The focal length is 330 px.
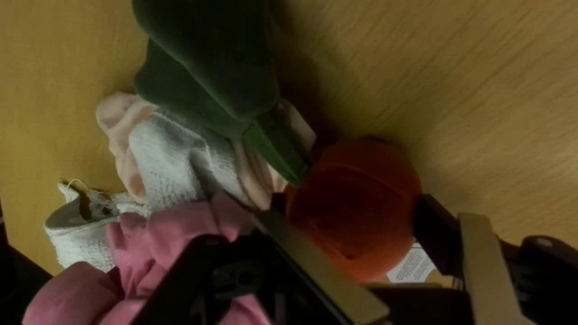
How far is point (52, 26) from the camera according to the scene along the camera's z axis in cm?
24.8

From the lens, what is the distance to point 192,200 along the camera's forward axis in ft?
0.643

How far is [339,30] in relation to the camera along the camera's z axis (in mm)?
173

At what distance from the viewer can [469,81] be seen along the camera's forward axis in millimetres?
164

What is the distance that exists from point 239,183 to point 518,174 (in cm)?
15.4

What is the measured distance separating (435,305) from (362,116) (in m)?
0.127

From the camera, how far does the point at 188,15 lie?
0.499 ft

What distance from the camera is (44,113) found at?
1.028ft

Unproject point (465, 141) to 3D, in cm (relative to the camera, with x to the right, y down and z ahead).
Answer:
(9.6, -1.3, 18.1)

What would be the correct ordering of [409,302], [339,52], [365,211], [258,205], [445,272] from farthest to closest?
1. [258,205]
2. [339,52]
3. [365,211]
4. [445,272]
5. [409,302]

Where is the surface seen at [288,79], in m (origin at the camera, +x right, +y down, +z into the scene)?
(-0.001, -0.051, 0.200)

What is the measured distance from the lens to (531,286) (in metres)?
0.114

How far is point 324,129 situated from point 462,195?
3.62 inches

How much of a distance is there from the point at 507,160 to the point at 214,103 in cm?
15.9

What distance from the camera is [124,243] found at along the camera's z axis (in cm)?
19.6

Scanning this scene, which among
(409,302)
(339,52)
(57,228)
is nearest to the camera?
(409,302)

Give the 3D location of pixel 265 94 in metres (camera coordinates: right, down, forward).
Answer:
(-0.012, -0.035, 0.165)

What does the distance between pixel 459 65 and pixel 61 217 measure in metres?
0.362

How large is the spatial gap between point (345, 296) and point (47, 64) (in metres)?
0.311

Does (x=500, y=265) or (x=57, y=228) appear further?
(x=57, y=228)

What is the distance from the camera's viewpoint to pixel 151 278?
193 millimetres

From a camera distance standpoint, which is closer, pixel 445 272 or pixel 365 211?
pixel 445 272

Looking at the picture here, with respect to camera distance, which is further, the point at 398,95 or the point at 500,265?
the point at 398,95
